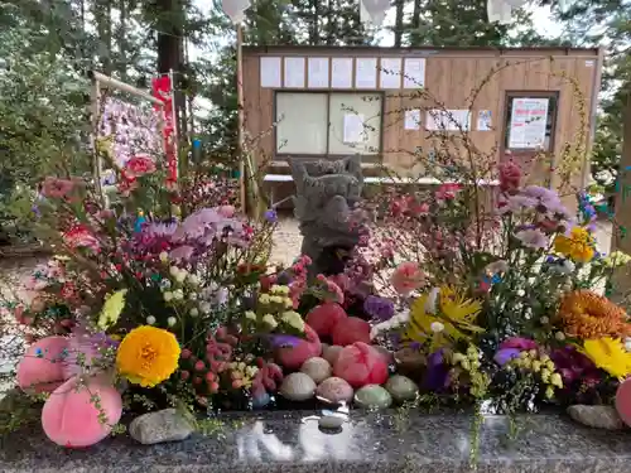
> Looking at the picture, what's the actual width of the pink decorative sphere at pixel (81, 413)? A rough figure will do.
4 inches.
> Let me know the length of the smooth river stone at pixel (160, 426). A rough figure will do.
3 inches.
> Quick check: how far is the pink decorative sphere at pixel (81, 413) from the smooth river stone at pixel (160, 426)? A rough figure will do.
4 inches.
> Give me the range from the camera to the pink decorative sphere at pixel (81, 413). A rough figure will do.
39 inches.
